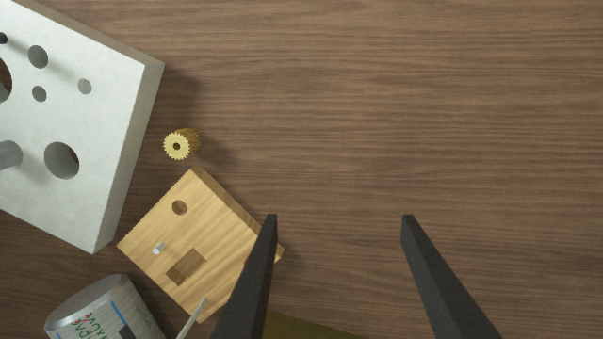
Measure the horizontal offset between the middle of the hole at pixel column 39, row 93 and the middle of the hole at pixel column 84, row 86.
1.6 inches
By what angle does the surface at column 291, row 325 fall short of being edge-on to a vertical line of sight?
0°
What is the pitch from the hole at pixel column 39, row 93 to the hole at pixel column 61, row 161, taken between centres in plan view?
2.1 inches
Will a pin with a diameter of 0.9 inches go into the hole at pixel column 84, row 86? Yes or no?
no
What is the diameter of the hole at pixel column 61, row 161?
1.3 inches
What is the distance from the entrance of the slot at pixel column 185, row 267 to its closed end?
0.6 inches
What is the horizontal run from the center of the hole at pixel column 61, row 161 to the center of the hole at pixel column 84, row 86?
2.7 inches
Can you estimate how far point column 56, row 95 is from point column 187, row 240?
6.0 inches
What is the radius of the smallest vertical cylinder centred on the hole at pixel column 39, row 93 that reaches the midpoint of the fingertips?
9.7 inches
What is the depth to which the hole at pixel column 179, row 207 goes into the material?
0.4 inches
